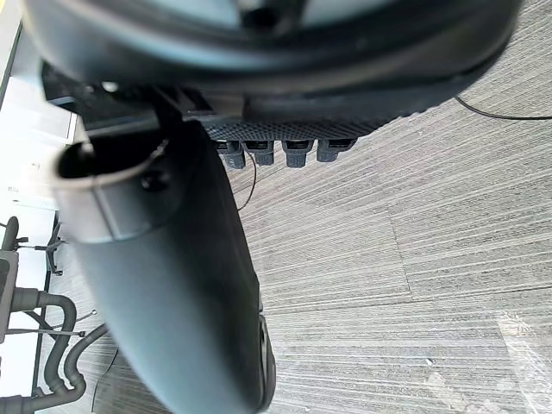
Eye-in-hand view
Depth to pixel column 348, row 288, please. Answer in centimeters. Roughly 72.0 cm from the viewpoint.
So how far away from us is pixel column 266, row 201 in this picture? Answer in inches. Approximately 39.5 in.
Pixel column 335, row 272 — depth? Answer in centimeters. Close to 75.3 cm.
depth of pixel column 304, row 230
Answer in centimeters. 85.3 cm, roughly.
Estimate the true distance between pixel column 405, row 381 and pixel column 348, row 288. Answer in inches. Looks like 9.3 in.
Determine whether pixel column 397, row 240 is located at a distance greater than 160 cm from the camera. no
